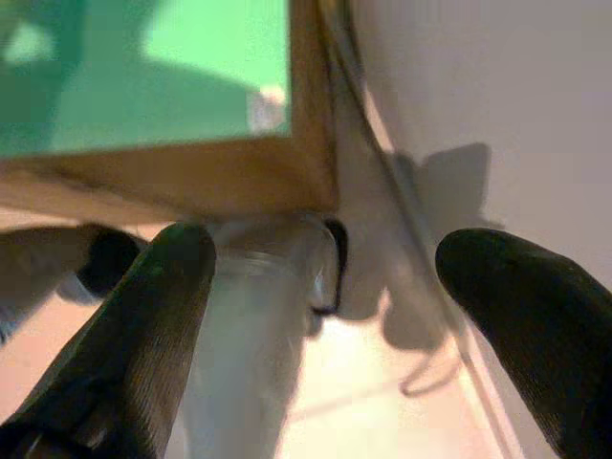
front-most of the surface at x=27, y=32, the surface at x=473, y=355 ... the surface at x=27, y=32
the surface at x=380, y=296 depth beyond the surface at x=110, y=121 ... 38.5 cm
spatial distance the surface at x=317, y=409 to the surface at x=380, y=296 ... 21.8 cm
